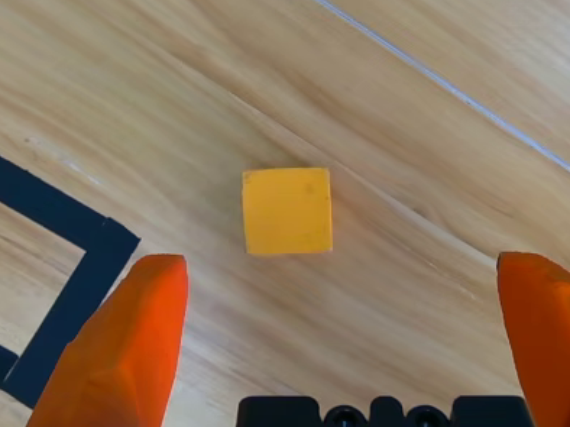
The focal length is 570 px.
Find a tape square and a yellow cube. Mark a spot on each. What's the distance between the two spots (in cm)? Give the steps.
Tape square: pixel (48, 190), depth ~ 28.2 cm
Yellow cube: pixel (288, 210), depth ~ 25.9 cm
Gap across the image ~ 12.2 cm
Depth gap = 28.2 - 25.9 = 2.3 cm
Straight-line distance = sqrt(gap across the image**2 + depth gap**2) = sqrt(12.2**2 + 2.3**2) = 12.4 cm
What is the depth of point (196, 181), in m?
0.291
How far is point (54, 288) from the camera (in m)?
0.284
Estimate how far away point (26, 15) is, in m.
0.278
